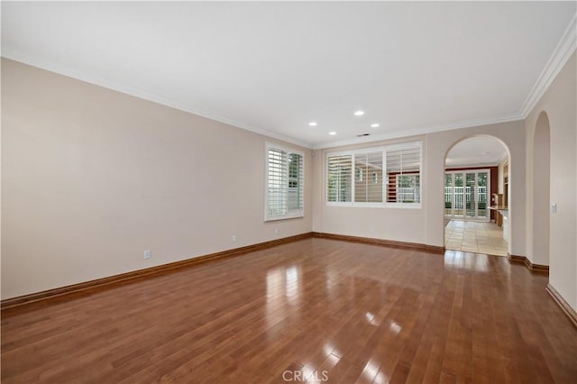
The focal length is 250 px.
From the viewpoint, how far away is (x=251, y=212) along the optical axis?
5457 mm

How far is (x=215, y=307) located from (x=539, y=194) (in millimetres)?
5162

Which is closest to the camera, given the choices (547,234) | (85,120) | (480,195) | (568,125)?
(568,125)

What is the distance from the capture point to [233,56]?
269 cm

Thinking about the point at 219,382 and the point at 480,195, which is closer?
the point at 219,382

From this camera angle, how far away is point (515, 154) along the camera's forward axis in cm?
464

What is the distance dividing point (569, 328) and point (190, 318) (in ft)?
11.5

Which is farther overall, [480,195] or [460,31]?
[480,195]

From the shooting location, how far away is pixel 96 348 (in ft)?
6.37

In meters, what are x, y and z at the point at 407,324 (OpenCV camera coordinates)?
(1.09, 1.23, 2.30)

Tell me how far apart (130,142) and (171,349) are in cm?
286

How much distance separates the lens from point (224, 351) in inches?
75.1

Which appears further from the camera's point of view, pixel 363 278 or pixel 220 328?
pixel 363 278

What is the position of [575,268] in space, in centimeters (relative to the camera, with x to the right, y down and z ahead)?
(279, 74, 243)

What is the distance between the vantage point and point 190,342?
2021 mm

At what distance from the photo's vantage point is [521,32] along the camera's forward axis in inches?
89.5

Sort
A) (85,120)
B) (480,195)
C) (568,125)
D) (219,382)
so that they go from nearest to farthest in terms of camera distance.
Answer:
(219,382), (568,125), (85,120), (480,195)

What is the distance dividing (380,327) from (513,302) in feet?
5.93

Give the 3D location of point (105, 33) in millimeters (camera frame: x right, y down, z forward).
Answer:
(-1708, -1481, 2332)

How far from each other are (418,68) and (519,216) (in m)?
3.74

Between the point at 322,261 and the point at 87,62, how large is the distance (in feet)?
14.2

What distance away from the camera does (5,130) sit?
261 cm

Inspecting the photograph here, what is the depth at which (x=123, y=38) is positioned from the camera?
7.87 feet
